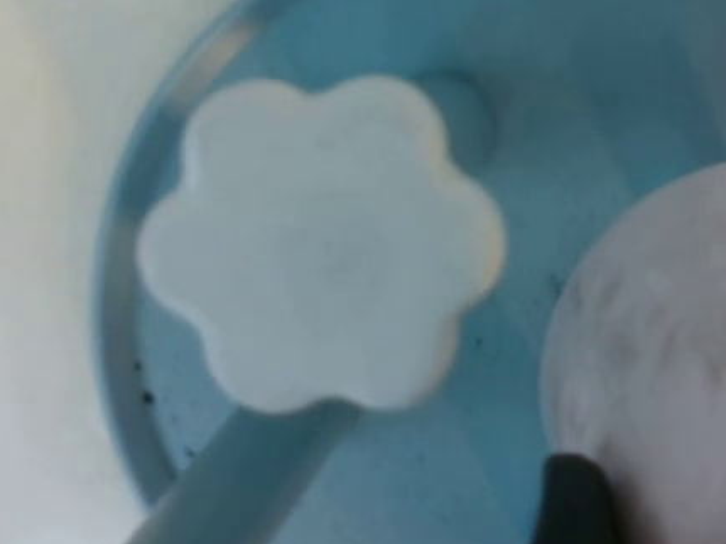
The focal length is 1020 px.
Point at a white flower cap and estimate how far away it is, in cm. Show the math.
Pixel: (323, 242)
Edges: (135, 251), (506, 240)
Size in pixels = sqrt((506 - 135)**2 + (251 - 240)**2) = 371 px
Real size ~ 3.4 cm
Depth = focal length * real size / size in pixels = 1020 * 3.4 / 371 = 9.3 cm
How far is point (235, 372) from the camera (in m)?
0.09
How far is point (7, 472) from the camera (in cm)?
25.9
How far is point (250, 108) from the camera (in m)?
0.09
